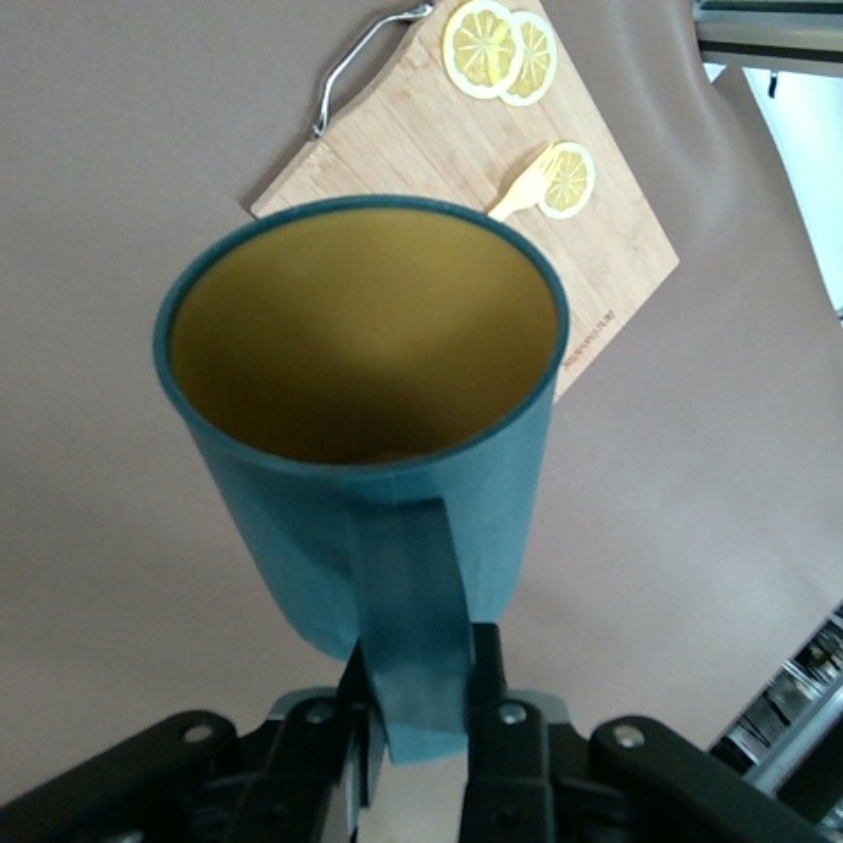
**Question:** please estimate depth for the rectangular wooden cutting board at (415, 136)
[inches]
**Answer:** ~18.2 in

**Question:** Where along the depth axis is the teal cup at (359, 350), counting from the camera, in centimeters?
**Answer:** ~18.1 cm

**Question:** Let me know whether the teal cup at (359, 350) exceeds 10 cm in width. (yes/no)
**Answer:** no

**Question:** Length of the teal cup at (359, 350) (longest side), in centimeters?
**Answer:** ~10.5 cm

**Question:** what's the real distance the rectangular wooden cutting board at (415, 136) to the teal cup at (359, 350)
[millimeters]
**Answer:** ~333 mm

